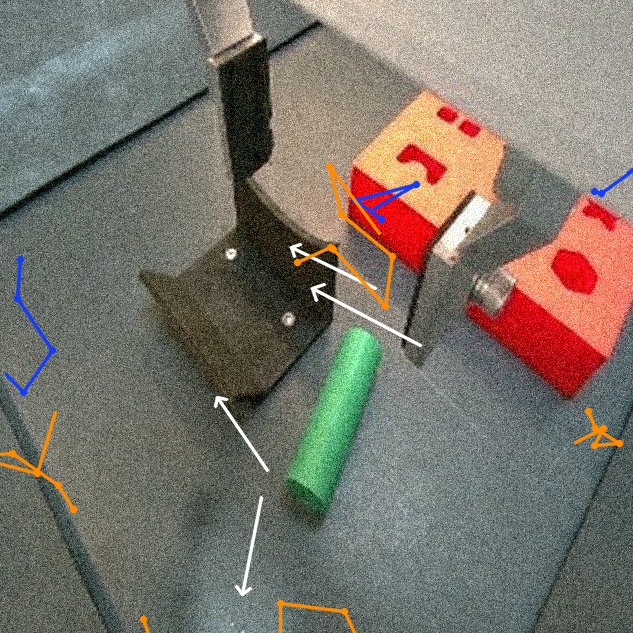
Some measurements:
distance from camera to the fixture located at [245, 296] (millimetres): 343
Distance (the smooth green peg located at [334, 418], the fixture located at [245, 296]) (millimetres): 121
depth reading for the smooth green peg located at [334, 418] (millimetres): 271
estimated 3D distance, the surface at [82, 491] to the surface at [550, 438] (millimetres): 344
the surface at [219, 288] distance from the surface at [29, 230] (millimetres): 203
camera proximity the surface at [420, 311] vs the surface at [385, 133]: surface at [420, 311]
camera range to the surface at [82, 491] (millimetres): 272
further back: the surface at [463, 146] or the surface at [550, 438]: surface at [463, 146]
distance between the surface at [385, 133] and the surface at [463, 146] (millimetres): 75
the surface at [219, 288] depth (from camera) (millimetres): 345
